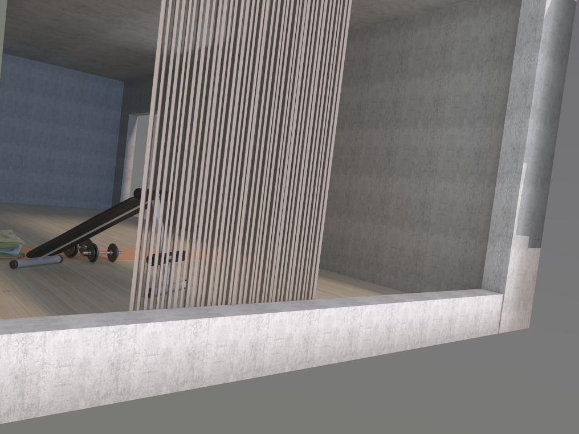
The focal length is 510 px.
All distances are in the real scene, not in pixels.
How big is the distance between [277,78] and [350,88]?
3327 mm

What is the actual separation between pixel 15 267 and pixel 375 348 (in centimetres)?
283

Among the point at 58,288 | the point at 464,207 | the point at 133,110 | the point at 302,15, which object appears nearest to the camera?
the point at 302,15

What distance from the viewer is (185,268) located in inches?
91.9

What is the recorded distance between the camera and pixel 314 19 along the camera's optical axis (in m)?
2.66

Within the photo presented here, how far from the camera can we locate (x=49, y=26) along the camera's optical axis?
715 centimetres

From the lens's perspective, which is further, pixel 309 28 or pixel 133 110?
pixel 133 110

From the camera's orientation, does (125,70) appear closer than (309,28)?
No

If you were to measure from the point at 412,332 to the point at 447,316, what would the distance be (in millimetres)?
375

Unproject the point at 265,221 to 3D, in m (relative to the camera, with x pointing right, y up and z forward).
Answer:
(-0.12, -0.03, 2.61)

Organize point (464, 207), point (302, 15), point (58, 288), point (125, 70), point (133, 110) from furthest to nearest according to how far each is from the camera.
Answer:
point (133, 110) → point (125, 70) → point (464, 207) → point (58, 288) → point (302, 15)

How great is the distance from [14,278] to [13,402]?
7.01ft

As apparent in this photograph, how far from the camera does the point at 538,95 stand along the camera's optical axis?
388 cm

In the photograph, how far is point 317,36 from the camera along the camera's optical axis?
2683mm

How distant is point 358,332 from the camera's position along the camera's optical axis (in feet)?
9.37

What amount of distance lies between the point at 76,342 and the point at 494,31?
4204 millimetres

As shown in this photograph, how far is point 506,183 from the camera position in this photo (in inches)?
155

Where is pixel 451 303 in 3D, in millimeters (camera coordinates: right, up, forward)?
(1099, -591, 3439)

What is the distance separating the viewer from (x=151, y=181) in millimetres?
2181

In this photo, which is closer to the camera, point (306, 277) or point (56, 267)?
point (306, 277)

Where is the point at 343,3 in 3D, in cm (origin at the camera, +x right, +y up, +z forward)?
(30, 118, 280)

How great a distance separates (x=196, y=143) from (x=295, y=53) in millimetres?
5936

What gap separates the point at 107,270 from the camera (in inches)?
170
